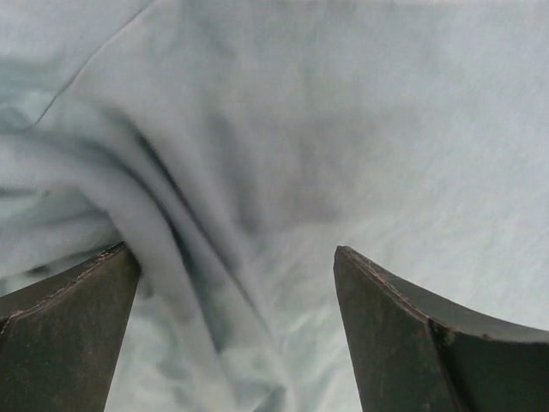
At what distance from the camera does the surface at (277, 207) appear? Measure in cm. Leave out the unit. 17.3
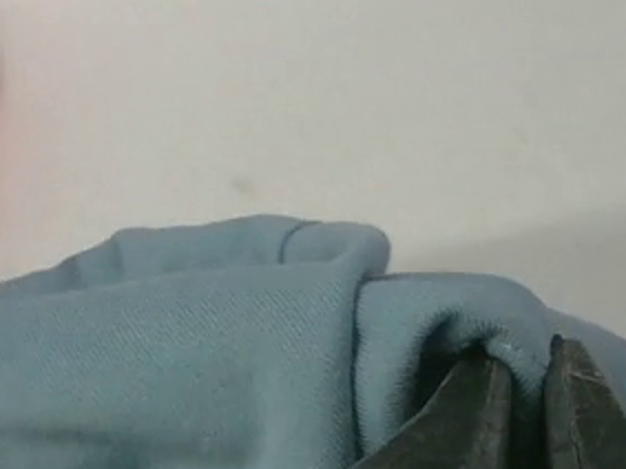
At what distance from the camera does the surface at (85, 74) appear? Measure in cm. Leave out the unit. 83.0
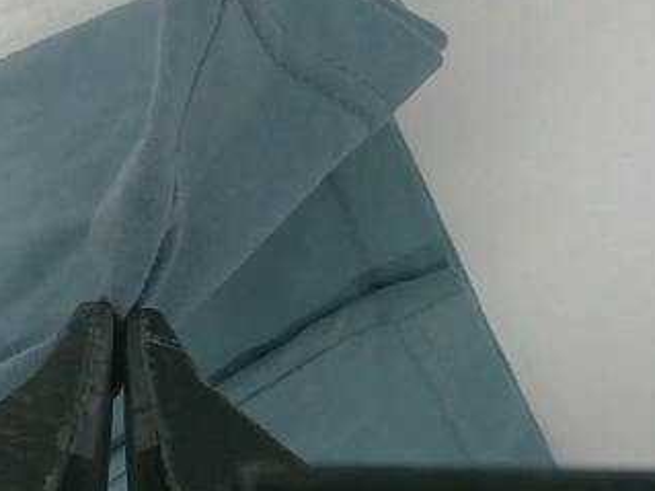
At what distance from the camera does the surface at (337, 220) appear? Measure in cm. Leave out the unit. 26.0
